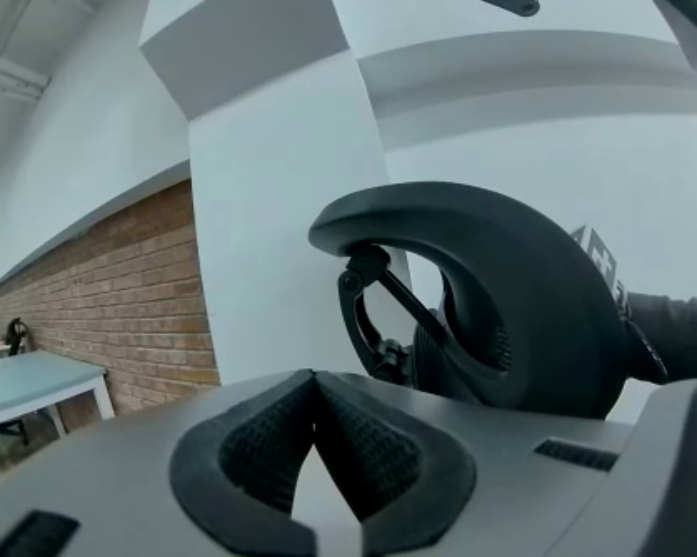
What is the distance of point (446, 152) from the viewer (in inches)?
20.96

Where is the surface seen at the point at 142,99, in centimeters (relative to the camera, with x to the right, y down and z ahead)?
(-65.8, -58.2, 51.9)

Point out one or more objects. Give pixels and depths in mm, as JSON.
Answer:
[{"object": "brick wall", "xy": [110, 296], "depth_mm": 784}]

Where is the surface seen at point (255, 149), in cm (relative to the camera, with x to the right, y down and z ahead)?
(-17.3, -24.8, 41.6)

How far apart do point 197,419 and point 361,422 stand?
51 mm

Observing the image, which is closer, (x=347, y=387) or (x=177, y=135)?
(x=347, y=387)

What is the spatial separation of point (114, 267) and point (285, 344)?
36.05 inches

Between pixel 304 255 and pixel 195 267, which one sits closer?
pixel 304 255

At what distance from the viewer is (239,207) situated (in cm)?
43.4

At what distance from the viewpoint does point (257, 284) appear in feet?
1.441

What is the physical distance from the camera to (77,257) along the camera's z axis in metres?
0.817

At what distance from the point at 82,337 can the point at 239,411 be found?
159.4 centimetres

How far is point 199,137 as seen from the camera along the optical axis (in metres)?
0.437

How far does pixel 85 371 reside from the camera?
2.619ft

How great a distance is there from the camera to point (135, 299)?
753mm

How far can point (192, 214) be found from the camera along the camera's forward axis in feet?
2.188

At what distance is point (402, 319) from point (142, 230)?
91.8 cm

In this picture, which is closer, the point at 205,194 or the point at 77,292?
the point at 205,194
